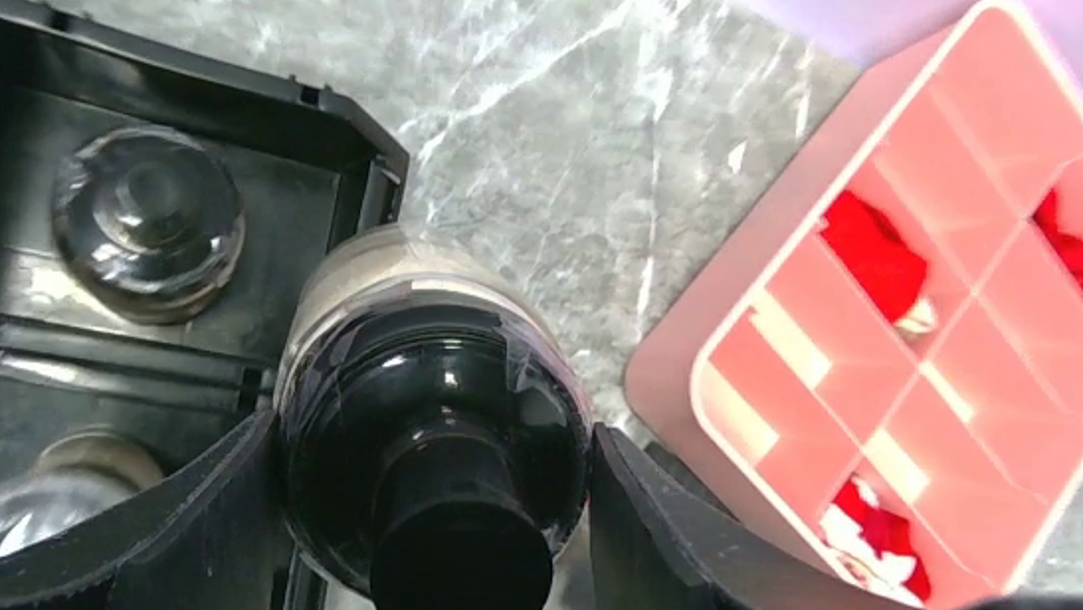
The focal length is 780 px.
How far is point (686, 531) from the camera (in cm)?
9.1
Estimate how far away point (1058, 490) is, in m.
0.434
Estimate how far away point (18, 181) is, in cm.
33.3
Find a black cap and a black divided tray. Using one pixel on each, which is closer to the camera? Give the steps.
Black cap: pixel (420, 363), depth: about 12.4 cm
Black divided tray: pixel (351, 135), depth: about 32.5 cm
Comparison: 12.4 < 32.5
Closer to the camera: black cap
